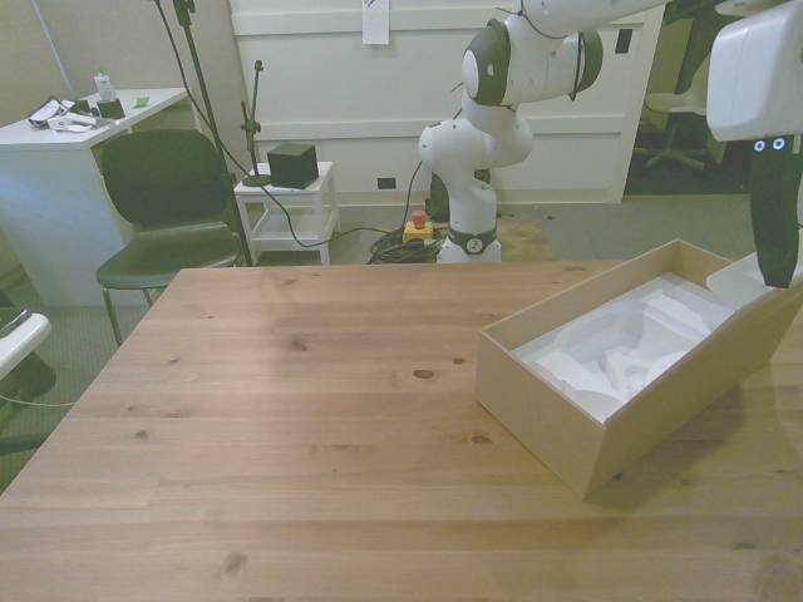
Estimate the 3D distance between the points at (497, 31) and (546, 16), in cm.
8.8
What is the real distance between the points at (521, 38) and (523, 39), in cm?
0.4
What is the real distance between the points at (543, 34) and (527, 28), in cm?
2.5
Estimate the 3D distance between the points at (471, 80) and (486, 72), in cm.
3.4
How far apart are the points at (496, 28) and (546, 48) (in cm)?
7.7
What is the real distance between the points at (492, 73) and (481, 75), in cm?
1.7
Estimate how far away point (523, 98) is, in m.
0.759
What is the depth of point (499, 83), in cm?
72.4
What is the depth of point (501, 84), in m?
0.725
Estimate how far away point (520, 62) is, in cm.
71.2
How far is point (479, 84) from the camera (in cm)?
73.4
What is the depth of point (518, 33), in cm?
69.6
